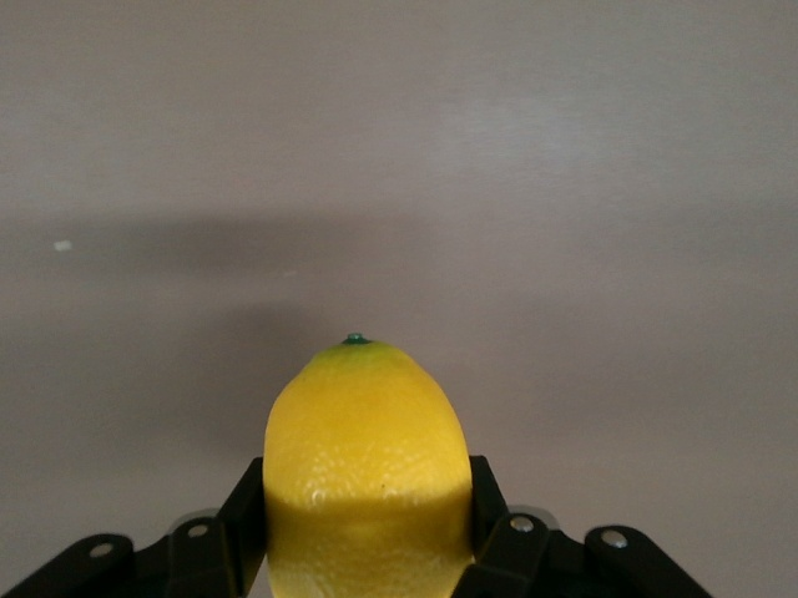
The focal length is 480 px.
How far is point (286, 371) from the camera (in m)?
0.274
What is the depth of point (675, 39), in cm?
24.4
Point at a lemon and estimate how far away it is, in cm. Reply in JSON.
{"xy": [367, 472], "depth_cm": 12.3}
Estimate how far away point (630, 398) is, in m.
0.287
